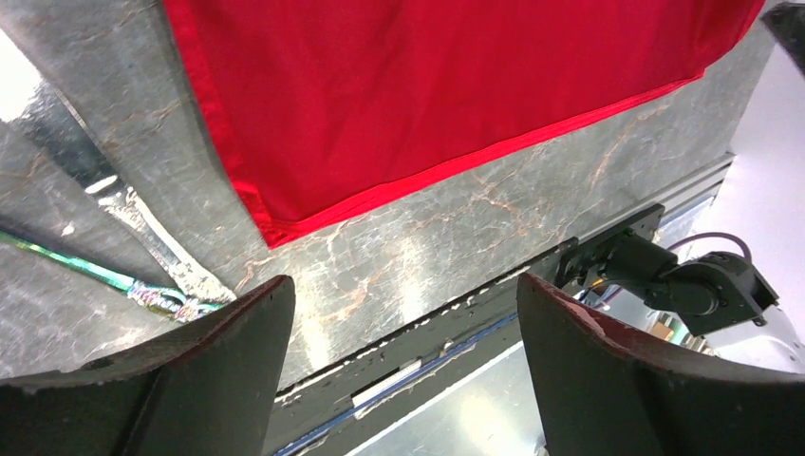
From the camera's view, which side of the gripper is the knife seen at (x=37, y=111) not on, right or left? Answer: right
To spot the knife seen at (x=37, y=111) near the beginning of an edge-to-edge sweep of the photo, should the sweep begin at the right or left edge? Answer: left
